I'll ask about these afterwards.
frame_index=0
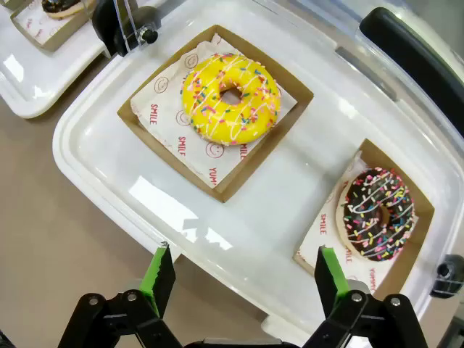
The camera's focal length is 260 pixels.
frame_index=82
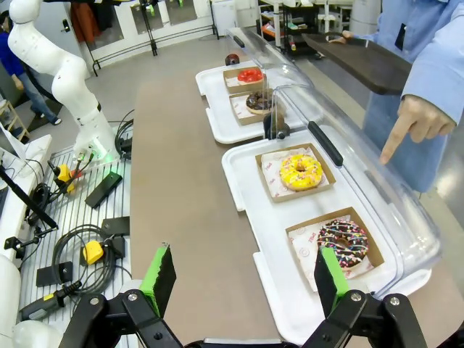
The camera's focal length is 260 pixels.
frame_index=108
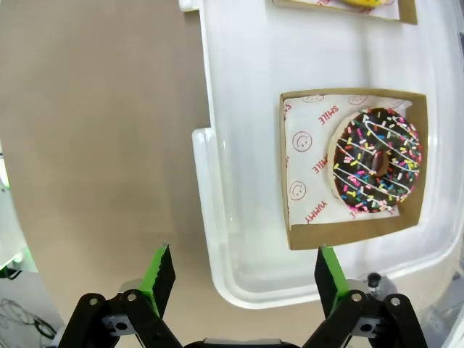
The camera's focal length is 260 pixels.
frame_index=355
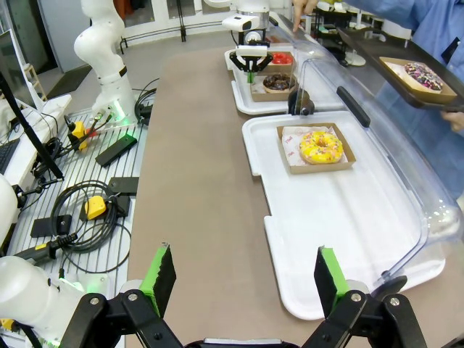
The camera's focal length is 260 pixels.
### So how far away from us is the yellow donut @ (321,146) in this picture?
Around 534 mm

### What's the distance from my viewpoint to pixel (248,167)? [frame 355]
Around 545 mm

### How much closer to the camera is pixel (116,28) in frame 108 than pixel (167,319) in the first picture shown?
31 mm

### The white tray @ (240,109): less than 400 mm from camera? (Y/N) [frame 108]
Y

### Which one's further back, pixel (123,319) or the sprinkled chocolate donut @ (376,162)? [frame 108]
The sprinkled chocolate donut @ (376,162)

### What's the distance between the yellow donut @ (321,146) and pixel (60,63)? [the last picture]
Around 4667 mm

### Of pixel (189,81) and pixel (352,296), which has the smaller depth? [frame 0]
Pixel (352,296)

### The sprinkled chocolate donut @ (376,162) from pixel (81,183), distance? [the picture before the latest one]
Around 278 mm

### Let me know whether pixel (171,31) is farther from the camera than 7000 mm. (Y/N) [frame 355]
N

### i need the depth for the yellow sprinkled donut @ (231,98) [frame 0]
Around 252 mm

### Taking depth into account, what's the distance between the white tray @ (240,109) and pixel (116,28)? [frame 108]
Around 140 mm

